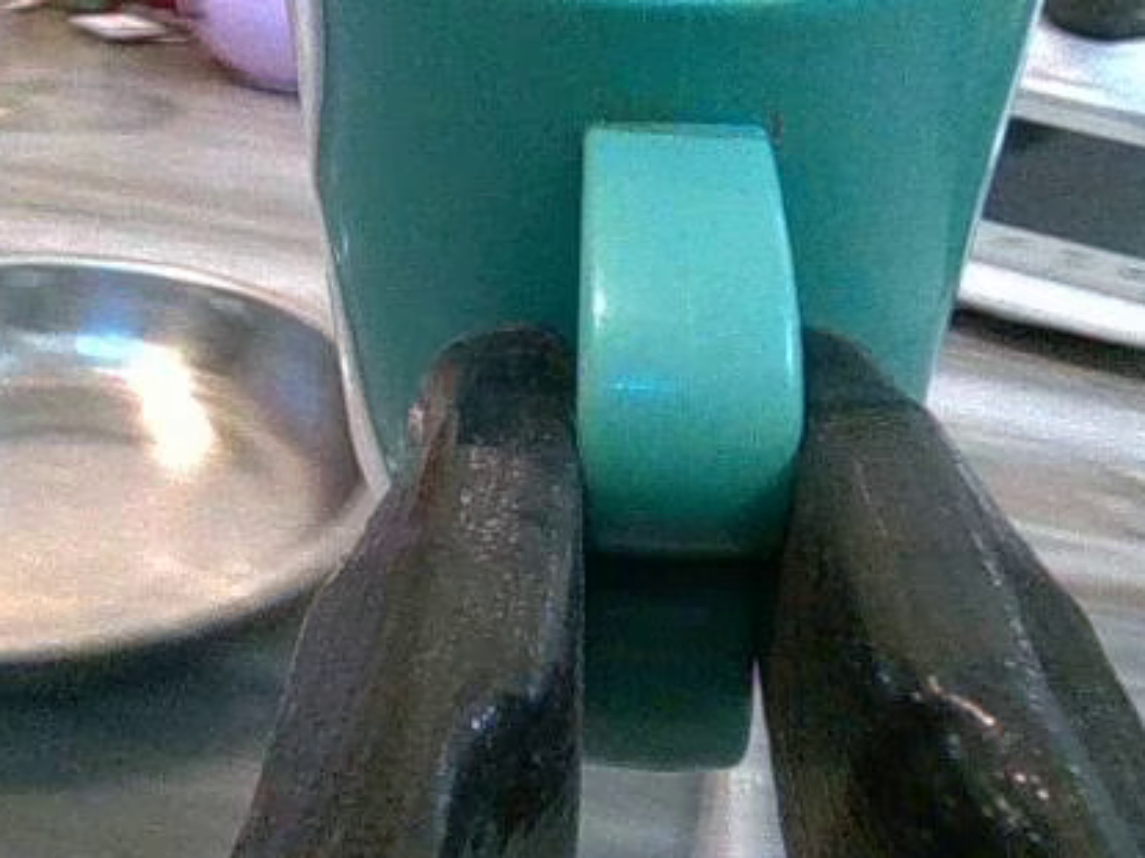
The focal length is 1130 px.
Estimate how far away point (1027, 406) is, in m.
0.413
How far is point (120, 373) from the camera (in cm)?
28.8
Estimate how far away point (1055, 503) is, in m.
0.351
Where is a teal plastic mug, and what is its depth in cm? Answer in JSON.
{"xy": [660, 62], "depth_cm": 8.6}
